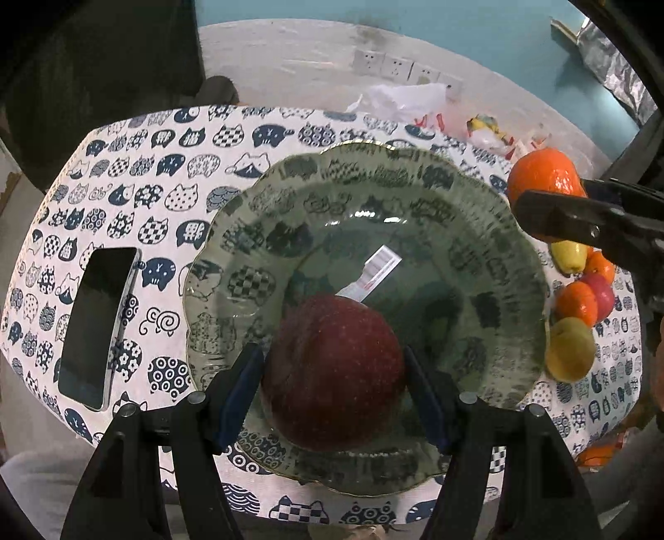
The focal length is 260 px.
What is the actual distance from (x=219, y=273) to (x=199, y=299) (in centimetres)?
2.8

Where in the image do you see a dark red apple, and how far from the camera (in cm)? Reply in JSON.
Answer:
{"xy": [334, 370], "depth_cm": 8.4}

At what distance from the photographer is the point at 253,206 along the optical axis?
23.2 cm

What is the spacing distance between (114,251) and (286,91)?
768 mm

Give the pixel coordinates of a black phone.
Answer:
[96, 324]

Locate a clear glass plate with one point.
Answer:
(489, 224)

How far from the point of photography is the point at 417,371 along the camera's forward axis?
9.3 centimetres

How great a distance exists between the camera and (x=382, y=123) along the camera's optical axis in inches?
10.53

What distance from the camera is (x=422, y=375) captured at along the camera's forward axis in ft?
0.292

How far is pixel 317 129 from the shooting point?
0.837 ft

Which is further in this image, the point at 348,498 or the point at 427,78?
the point at 427,78

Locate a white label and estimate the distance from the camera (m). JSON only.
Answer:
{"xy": [374, 273], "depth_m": 0.202}

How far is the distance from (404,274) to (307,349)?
0.442 ft

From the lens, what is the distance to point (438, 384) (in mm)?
81

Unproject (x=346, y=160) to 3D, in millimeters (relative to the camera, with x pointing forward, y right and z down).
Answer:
(218, 15, -111)

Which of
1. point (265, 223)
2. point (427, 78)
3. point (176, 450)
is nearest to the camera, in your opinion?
point (176, 450)

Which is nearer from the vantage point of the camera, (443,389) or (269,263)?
(443,389)

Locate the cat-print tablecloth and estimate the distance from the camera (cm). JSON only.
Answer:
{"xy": [137, 174], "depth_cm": 23.4}

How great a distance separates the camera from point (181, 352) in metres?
0.173

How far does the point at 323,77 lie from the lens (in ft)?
2.005

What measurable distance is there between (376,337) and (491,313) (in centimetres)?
15.2

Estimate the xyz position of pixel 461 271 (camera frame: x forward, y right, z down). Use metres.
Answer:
(0.196, 0.111, -0.008)
